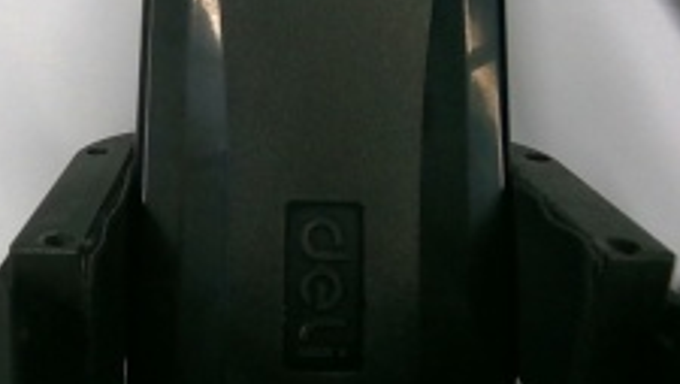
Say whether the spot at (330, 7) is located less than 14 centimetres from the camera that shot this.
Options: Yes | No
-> Yes
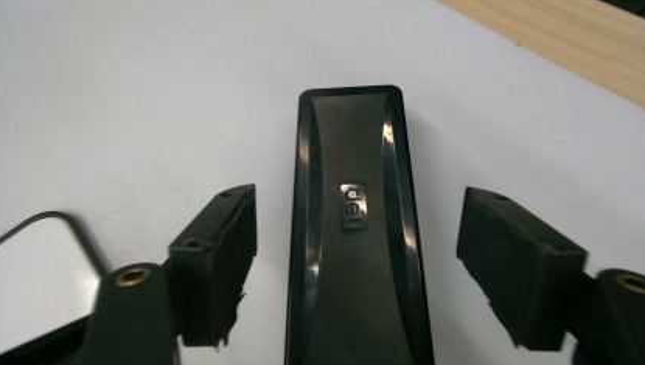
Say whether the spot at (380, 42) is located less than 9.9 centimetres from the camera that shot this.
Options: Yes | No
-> No
